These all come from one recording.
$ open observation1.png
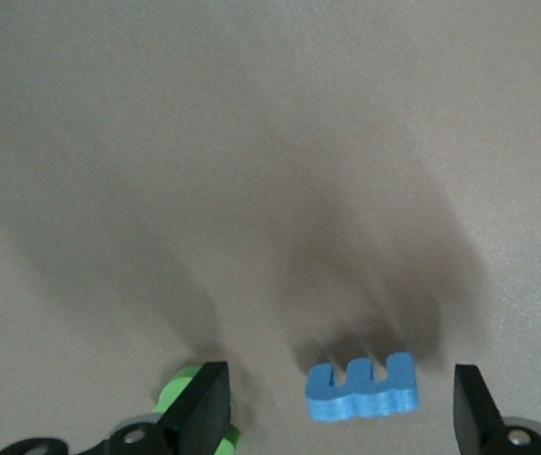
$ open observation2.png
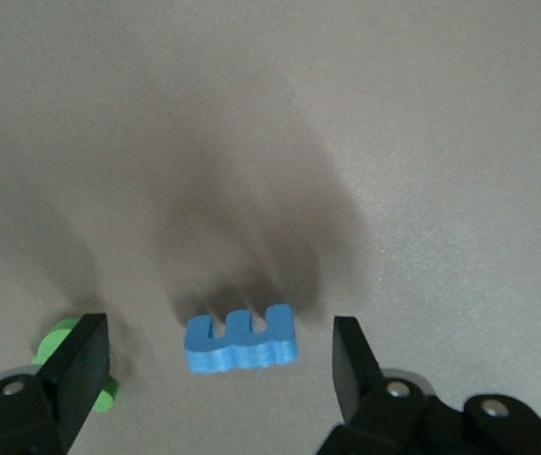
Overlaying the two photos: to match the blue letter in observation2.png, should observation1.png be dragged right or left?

left

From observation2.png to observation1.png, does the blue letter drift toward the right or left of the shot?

right

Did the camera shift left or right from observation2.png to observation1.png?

left

